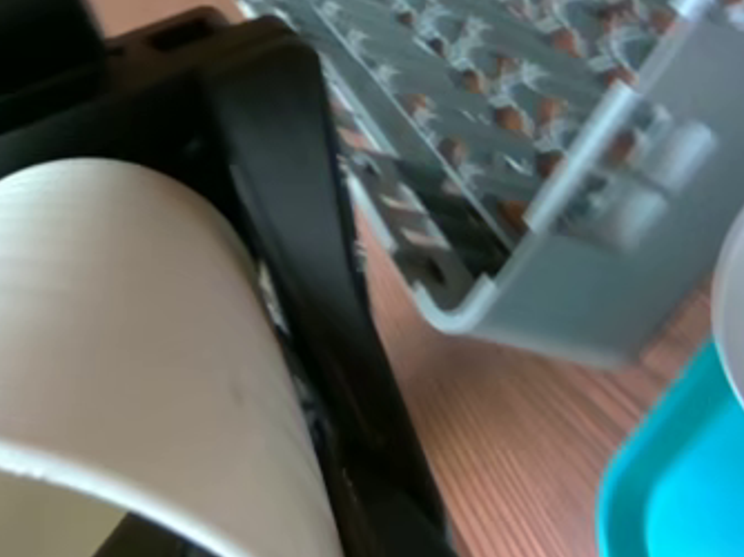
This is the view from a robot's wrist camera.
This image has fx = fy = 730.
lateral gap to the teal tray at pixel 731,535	19 cm right
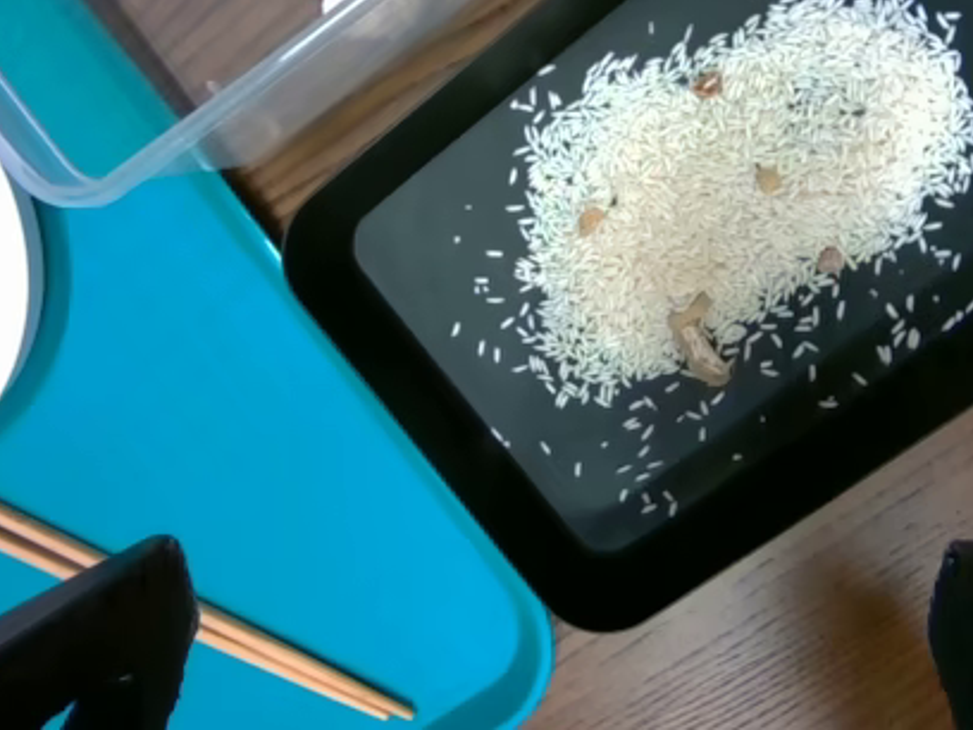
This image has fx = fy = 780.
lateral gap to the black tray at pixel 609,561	2 cm right
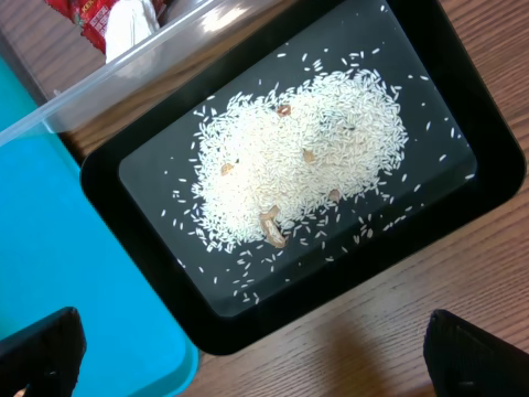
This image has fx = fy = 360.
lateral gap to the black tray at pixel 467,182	17 cm right
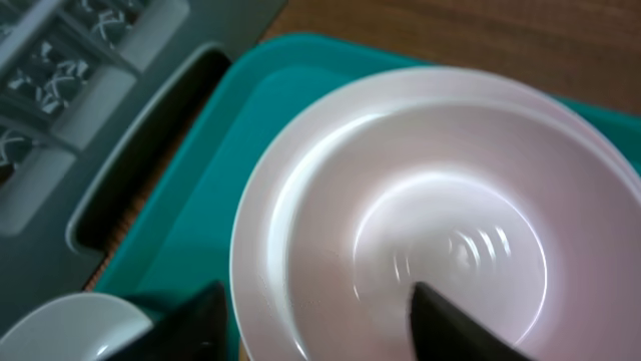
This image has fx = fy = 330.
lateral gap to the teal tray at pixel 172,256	9 cm left
